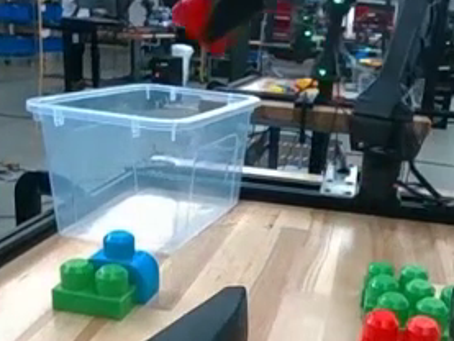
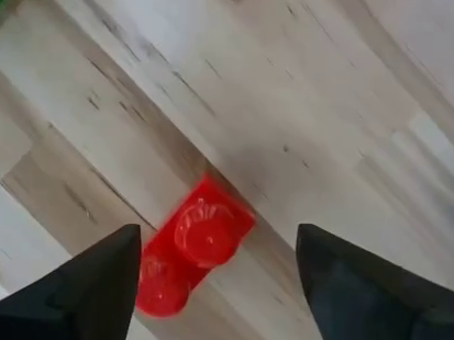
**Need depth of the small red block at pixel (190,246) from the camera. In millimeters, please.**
It's about 139 millimetres away.

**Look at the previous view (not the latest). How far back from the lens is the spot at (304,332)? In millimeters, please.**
Its depth is about 436 millimetres.

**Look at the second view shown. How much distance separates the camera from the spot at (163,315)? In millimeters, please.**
Estimated at 146 millimetres.

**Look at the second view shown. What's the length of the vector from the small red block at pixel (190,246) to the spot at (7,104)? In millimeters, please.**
Straight line: 117 millimetres.

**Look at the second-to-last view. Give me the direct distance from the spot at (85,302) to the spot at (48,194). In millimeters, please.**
Approximately 281 millimetres.

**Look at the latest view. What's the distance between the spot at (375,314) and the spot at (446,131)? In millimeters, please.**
I get 134 millimetres.

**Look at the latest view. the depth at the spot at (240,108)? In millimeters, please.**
Estimated at 170 millimetres.

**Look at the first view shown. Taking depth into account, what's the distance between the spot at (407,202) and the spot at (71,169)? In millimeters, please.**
About 444 millimetres, straight-line.

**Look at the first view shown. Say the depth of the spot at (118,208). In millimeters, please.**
593 millimetres, roughly.

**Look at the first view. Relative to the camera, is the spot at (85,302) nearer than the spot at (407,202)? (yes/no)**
yes

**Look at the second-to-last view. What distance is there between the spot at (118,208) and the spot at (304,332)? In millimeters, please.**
I'd say 256 millimetres.

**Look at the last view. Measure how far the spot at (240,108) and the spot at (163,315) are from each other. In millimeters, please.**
Roughly 99 millimetres.

